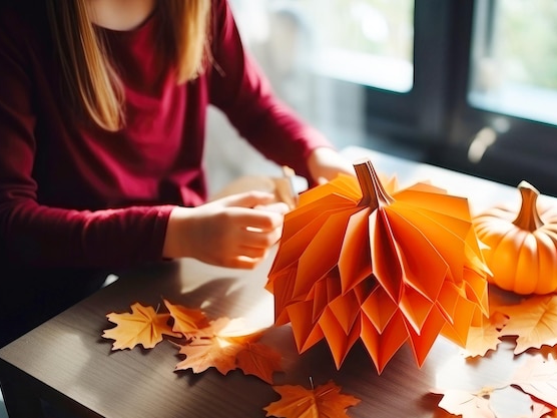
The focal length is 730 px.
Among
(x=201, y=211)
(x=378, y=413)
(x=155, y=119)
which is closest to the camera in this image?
(x=378, y=413)

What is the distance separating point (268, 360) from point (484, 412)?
19 centimetres

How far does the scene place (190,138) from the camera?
1029 millimetres

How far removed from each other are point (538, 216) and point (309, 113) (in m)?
0.75

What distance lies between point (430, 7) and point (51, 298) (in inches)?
31.2

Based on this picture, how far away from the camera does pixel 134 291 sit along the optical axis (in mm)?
773

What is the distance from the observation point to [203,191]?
42.6 inches

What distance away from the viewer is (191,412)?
613 mm

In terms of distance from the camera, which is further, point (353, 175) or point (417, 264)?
point (353, 175)

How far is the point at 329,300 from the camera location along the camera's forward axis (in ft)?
2.07

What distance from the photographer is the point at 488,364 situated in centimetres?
65

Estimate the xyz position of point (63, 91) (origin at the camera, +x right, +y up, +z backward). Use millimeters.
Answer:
(-255, 139, -866)

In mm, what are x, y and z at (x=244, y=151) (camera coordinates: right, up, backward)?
(-67, 115, -1457)

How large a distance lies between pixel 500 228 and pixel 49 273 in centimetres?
56

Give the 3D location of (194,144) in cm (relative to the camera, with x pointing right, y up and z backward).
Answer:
(-12, 9, -103)

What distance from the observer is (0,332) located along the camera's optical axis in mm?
908

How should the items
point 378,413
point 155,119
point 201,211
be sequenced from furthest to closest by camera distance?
point 155,119 > point 201,211 > point 378,413

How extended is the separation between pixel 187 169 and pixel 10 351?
0.42 meters

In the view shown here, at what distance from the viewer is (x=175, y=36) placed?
3.09 feet

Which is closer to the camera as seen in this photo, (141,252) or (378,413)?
(378,413)

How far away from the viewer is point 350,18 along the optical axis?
4.63 feet

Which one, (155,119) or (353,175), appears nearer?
(353,175)

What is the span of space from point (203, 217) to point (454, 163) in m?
0.75
